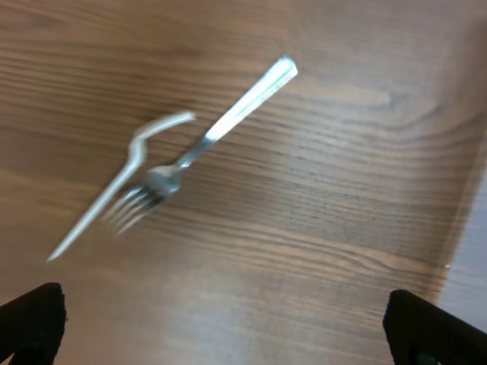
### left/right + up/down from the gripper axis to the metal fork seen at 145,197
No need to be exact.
7 cm left and 6 cm down

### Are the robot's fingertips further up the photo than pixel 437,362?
yes

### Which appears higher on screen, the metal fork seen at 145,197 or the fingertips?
the metal fork seen at 145,197

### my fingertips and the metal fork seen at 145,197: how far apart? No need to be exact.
19 cm

